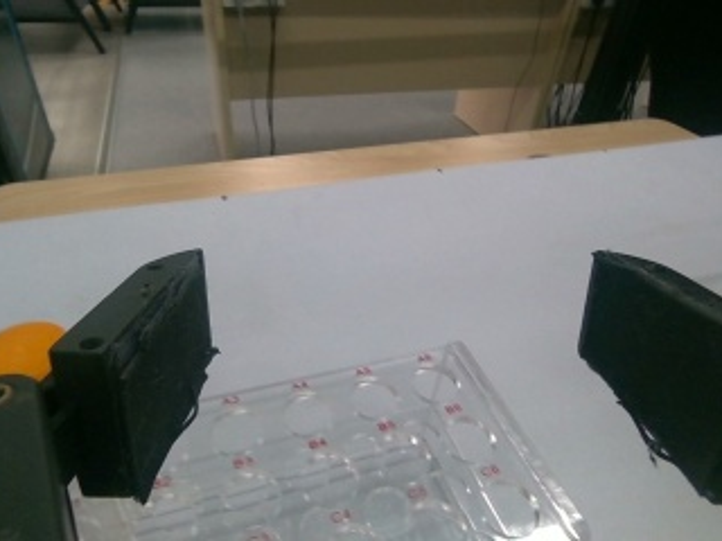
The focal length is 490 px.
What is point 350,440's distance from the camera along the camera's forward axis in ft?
0.523

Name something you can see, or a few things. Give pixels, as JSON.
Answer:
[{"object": "clear rack", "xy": [364, 449]}]

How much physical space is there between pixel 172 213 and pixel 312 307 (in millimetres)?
152

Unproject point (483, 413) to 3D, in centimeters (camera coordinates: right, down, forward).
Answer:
(4.2, 4.9, 17.0)

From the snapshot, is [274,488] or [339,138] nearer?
[274,488]

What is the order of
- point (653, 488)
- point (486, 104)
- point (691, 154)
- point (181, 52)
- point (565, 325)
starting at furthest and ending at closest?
1. point (181, 52)
2. point (486, 104)
3. point (691, 154)
4. point (565, 325)
5. point (653, 488)

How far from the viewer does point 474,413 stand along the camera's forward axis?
6.70 inches

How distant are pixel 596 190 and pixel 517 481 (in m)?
0.375

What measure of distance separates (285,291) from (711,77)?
4.506 ft

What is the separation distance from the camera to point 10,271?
31.0cm

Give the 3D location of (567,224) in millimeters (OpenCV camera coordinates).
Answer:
(169, -38, 407)

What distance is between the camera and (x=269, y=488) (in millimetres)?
145

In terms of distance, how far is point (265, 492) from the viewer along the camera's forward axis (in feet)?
0.473

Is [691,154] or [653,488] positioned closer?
[653,488]

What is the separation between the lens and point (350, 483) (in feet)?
0.486

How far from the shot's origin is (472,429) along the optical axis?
0.166 meters

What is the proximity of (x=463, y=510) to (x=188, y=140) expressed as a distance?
2151mm

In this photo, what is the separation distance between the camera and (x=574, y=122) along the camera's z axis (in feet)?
5.197
